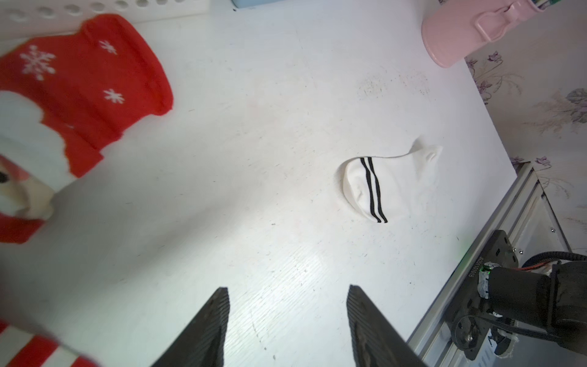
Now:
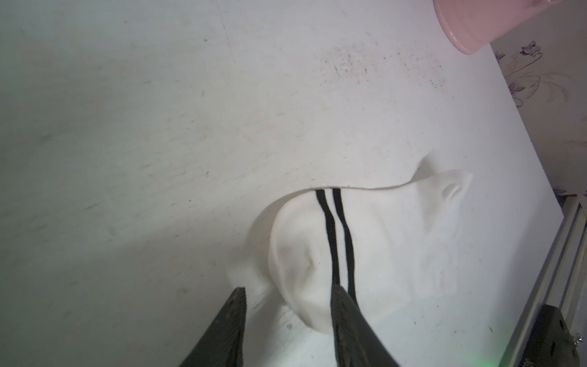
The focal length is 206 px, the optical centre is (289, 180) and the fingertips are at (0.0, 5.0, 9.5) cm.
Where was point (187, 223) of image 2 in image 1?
[309, 172]
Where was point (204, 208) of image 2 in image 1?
[314, 166]
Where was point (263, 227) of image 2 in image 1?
[338, 175]
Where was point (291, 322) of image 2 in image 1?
[353, 218]
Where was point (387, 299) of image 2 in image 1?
[397, 212]
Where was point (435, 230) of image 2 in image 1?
[422, 179]
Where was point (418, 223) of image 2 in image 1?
[413, 176]
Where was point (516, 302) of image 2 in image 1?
[476, 226]
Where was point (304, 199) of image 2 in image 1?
[355, 162]
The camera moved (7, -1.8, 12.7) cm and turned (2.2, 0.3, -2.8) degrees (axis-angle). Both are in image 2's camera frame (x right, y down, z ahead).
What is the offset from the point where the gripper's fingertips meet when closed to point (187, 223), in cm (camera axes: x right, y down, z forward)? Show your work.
Match in image 1: (309, 172)
Lens distortion: small
Corrected for the turn = (309, 172) rotated by (-2.2, -0.3, 2.8) degrees = (308, 181)
Shift in x = 308 - 187 = 121 px
Pixels from centre = 308 - 289 = 19 px
Depth = (focal length * move right - pixels from centre * move ahead) / shift = (206 * 7 - 19 * 12.7) / 121 = (1442 - 241.3) / 121 = 1200.7 / 121 = 9.9 cm
Right of the camera: about -4.9 cm
Down from the camera: about 1.9 cm
Offset = (right, down, depth) - fingertips = (-4.9, 1.9, 9.9) - (0.0, 5.0, 9.5) = (-4.9, -3.1, 0.4) cm
If I closed now, would that point be between the fingertips? no
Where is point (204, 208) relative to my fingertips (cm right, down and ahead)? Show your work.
Match in image 1: (314, 166)
Lens distortion: small
Corrected for the turn = (314, 166) rotated by (-2.2, -0.3, 2.8) degrees = (313, 175)
Shift in x = 313 - 204 = 109 px
Pixels from centre = 313 - 289 = 24 px
Depth = (focal length * move right - pixels from centre * move ahead) / shift = (206 * 7 - 24 * 12.7) / 109 = (1442 - 304.8) / 109 = 1137.2 / 109 = 10.4 cm
Right of the camera = (x - centre x) * depth / focal length = (204 - 289) * 10.4 / 206 = -4.3 cm
Down from the camera = (y - centre y) * depth / focal length = (208 - 180) * 10.4 / 206 = 1.4 cm
Offset = (right, down, depth) - fingertips = (-4.3, 1.4, 10.4) - (0.0, 5.0, 9.5) = (-4.3, -3.6, 0.9) cm
If I closed now, would that point be between the fingertips? no
